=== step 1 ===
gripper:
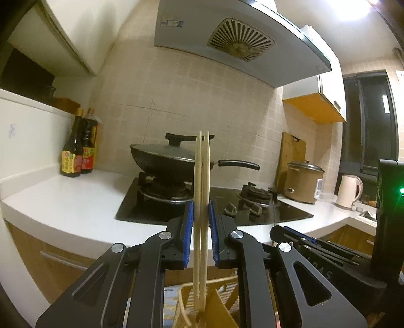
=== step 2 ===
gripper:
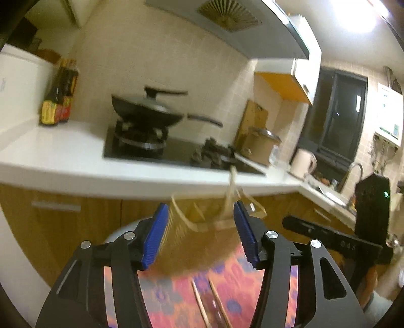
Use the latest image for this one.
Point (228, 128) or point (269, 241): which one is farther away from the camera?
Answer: point (228, 128)
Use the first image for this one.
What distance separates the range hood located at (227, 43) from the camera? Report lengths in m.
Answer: 0.613 m
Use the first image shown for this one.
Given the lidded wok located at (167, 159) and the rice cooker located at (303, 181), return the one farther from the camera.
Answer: the rice cooker
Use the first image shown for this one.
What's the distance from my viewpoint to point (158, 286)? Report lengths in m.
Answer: 0.046 m
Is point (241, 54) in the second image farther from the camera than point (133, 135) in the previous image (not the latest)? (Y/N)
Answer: Y
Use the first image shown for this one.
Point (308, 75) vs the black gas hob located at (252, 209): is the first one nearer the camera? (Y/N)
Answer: N
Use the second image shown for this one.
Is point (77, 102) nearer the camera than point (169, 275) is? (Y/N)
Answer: N
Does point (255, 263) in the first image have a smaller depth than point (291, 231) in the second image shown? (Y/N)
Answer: Y
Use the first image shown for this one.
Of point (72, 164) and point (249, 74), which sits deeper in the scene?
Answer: point (249, 74)
